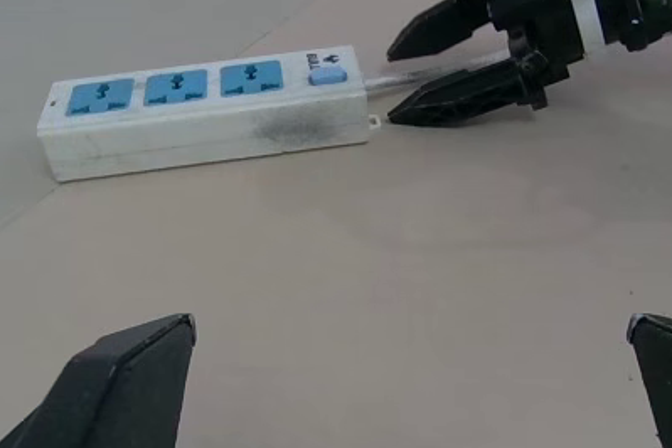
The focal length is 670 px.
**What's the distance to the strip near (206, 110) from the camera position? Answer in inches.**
around 13.7 inches

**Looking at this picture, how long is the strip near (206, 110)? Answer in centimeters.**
around 17.1 centimeters

